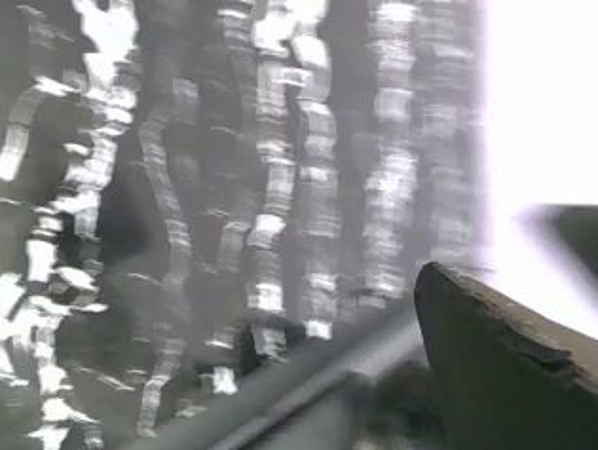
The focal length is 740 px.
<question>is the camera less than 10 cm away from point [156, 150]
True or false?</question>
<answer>false</answer>
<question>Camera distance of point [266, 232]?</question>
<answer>Roughly 39.4 cm from the viewpoint.</answer>
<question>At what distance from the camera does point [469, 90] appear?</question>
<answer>The camera is 71.0 cm from point [469, 90].</answer>
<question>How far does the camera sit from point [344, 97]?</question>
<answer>The depth is 46.7 cm.</answer>
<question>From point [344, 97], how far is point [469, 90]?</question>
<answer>Looks like 27.9 cm.</answer>
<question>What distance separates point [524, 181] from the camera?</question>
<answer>It's 83.5 cm away.</answer>
